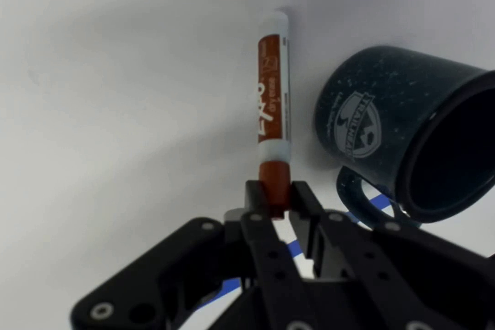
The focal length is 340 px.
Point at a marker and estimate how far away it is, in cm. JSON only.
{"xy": [272, 91], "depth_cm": 17.9}
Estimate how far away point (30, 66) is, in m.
0.18
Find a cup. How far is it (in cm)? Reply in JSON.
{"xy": [394, 119], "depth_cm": 19.4}
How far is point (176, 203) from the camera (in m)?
0.26
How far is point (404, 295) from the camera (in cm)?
8.0
